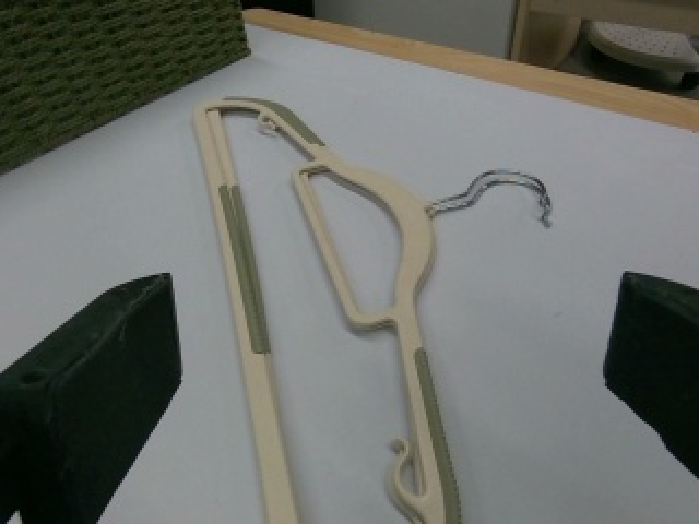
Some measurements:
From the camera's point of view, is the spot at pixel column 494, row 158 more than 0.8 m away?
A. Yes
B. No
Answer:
B. No
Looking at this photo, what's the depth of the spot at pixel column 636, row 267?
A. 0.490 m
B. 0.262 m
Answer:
B. 0.262 m
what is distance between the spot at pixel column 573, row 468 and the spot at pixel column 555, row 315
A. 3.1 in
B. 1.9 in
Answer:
A. 3.1 in
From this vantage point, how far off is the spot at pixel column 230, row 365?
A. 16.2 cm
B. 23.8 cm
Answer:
B. 23.8 cm
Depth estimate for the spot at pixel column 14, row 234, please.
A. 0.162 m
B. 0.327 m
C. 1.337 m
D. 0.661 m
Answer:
B. 0.327 m
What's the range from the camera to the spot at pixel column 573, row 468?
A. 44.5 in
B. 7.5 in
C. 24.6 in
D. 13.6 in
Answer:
B. 7.5 in
